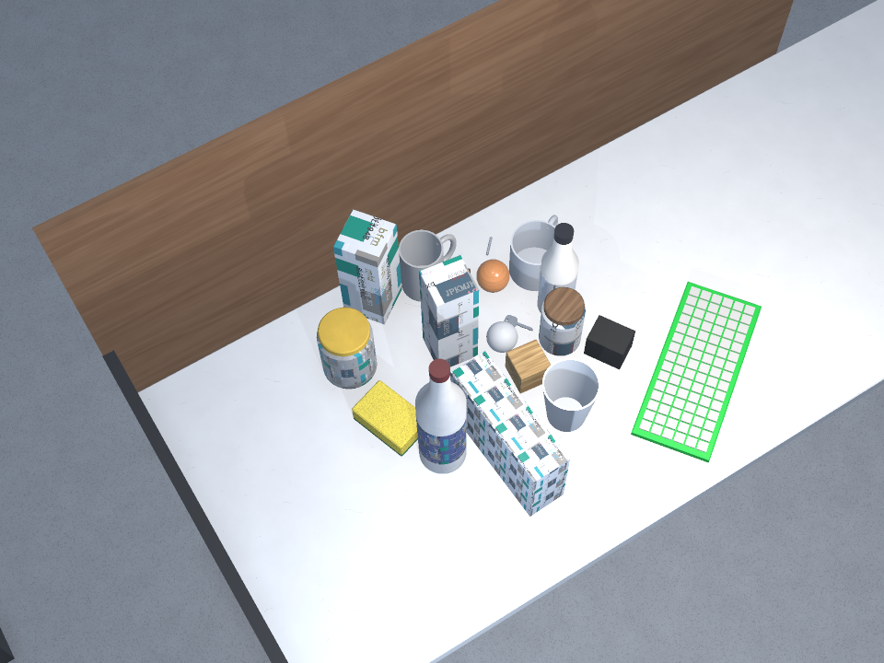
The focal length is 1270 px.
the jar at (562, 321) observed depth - 2.01 meters.
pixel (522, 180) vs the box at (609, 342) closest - The box at (609, 342).
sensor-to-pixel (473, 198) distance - 2.78 meters.
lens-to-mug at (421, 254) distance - 2.16 meters.
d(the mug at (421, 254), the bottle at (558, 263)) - 0.27 meters.
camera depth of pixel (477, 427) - 1.97 meters.
